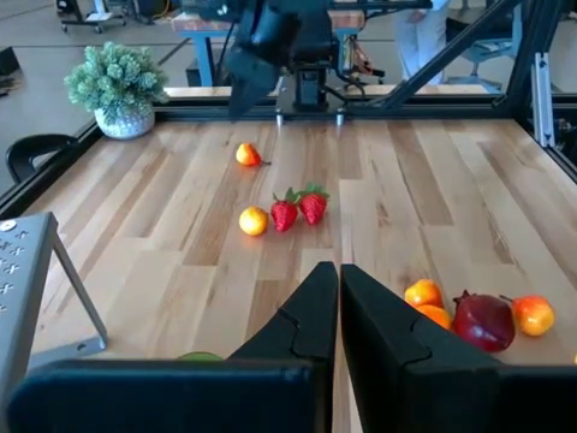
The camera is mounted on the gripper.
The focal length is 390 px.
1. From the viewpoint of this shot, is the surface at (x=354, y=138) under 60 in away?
yes
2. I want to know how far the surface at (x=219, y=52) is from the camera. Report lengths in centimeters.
170.7 cm
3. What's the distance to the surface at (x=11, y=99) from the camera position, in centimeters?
344.6 cm
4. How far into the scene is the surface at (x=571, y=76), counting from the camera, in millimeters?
2854 mm
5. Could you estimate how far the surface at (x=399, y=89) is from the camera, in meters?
0.669 m
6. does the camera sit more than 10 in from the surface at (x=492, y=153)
yes
